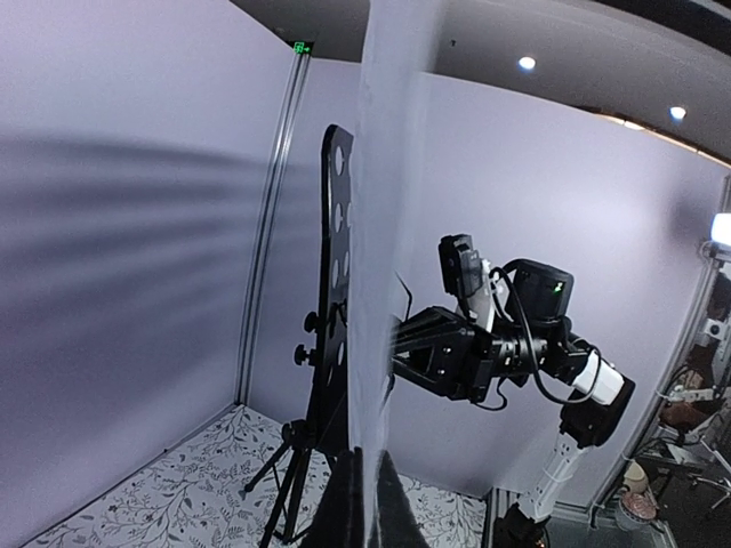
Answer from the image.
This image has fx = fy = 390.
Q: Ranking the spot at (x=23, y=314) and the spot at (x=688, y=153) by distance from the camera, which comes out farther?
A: That's the spot at (x=688, y=153).
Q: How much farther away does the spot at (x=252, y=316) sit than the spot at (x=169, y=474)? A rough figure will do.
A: Depth difference is 31 cm.
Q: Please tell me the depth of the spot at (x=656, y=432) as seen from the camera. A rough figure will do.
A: That's 70 cm.
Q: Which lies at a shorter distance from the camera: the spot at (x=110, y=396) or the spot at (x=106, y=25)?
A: The spot at (x=106, y=25).
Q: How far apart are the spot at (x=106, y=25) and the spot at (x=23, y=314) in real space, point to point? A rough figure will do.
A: 41 cm
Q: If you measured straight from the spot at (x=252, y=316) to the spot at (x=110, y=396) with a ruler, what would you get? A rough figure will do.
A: I'd say 46 cm.
